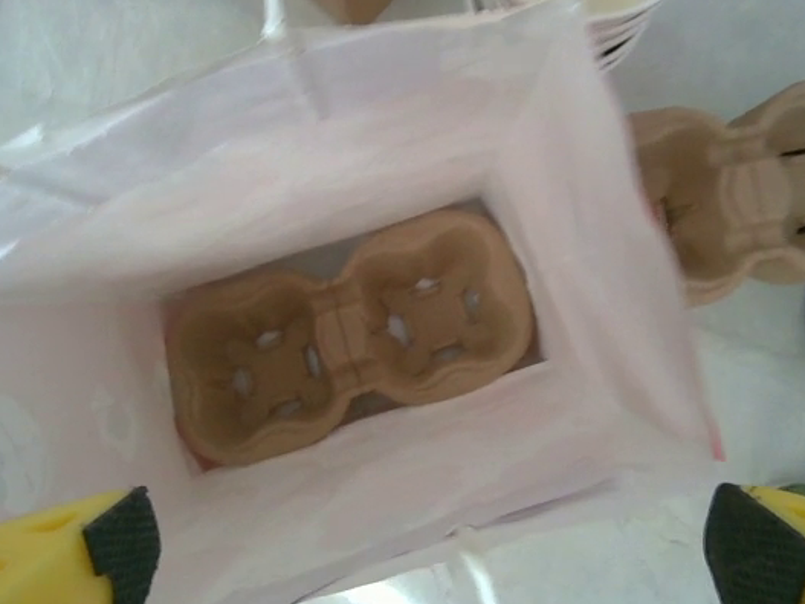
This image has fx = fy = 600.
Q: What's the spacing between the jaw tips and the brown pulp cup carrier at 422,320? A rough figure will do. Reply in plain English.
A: Straight-line range from the fingertips to the brown pulp cup carrier at 422,320: 30 centimeters.
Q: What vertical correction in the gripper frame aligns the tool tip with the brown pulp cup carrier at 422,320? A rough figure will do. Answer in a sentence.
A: For the arm to point straight at the brown pulp cup carrier at 422,320, its up/down shift in the gripper frame is 12 centimeters down.
